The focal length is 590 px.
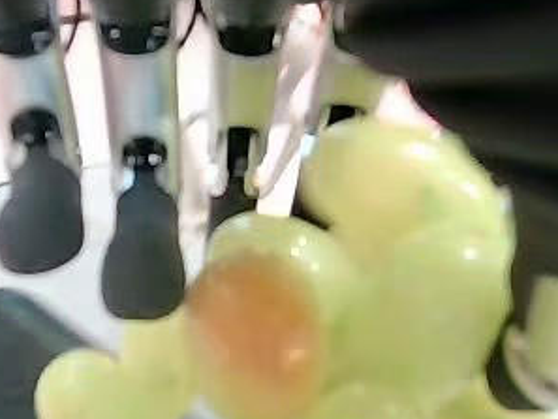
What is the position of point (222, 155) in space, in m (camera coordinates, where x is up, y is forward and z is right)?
(0.014, 0.152, -0.015)

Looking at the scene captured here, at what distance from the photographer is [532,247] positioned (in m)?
0.079

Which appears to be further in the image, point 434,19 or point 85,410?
point 85,410

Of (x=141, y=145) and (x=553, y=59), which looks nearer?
(x=553, y=59)

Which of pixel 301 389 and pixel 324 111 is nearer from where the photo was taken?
pixel 301 389

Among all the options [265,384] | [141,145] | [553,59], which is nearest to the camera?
[553,59]

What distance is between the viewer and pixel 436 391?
99mm

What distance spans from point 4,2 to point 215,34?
48 mm

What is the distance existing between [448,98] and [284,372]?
0.049 m

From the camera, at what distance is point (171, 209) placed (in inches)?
4.34

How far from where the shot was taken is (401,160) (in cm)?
11.7

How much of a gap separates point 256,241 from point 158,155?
0.030 meters

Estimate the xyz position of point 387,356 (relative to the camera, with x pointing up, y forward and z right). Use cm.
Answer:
(-2.4, 9.9, 1.8)

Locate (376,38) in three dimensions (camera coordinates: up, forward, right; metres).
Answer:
(0.018, 0.070, 0.010)

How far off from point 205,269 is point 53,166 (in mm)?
35

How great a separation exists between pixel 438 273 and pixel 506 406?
2.5cm

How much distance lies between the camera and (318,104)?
0.147 meters

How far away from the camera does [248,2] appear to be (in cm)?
10.1

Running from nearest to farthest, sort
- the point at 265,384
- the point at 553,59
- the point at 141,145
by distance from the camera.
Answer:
the point at 553,59, the point at 265,384, the point at 141,145

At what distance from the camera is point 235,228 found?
0.114 m

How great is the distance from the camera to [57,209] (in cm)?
10.4

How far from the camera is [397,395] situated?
0.319ft
